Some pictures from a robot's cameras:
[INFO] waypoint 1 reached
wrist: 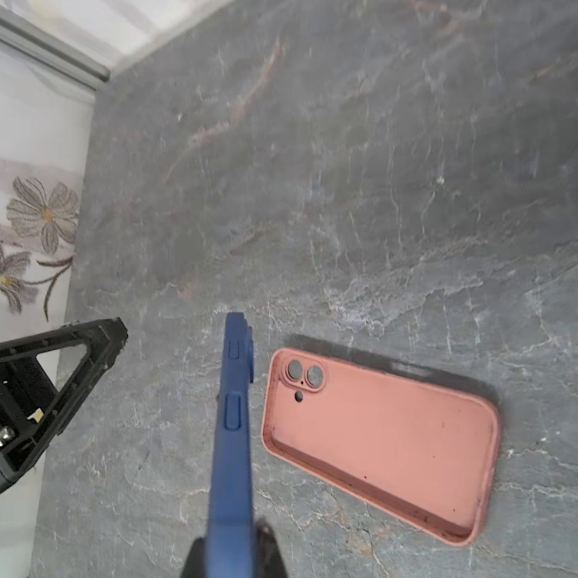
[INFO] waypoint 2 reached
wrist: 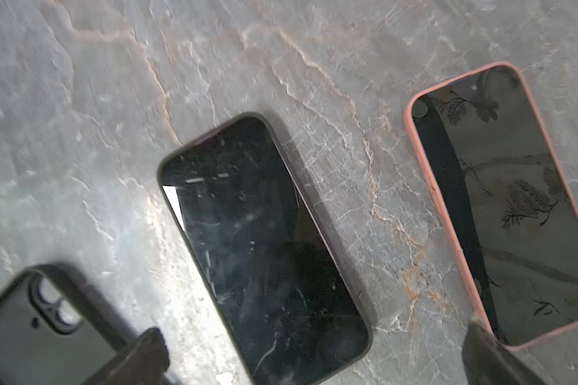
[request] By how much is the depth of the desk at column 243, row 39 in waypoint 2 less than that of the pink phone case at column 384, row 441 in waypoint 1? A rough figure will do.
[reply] 6 centimeters.
